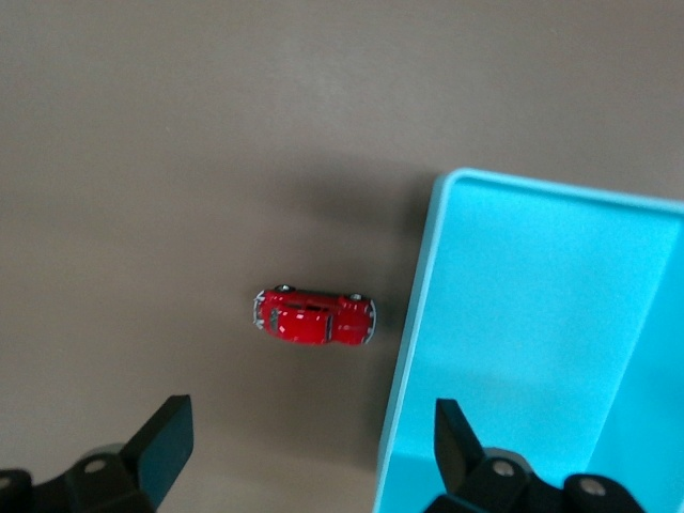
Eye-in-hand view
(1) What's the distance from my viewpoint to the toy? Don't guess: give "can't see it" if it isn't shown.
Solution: 36.5 cm.
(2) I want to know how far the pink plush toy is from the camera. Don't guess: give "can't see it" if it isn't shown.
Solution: can't see it
